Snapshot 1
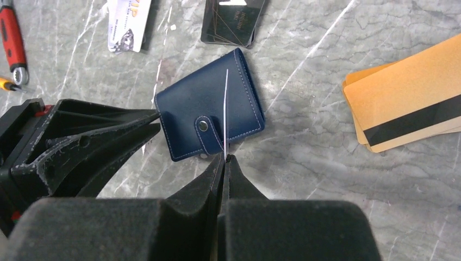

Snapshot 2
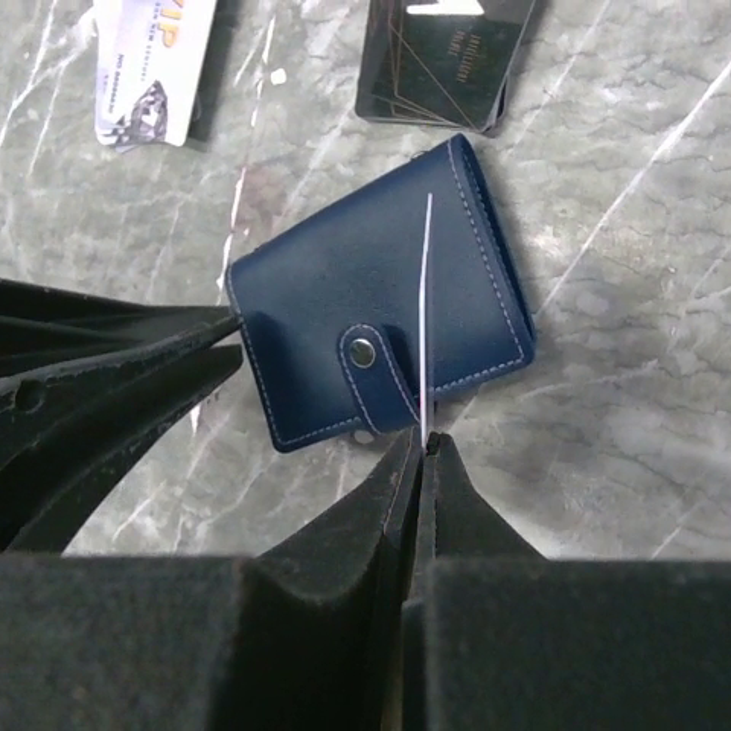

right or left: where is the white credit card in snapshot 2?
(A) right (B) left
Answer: B
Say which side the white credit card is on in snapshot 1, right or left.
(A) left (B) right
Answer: A
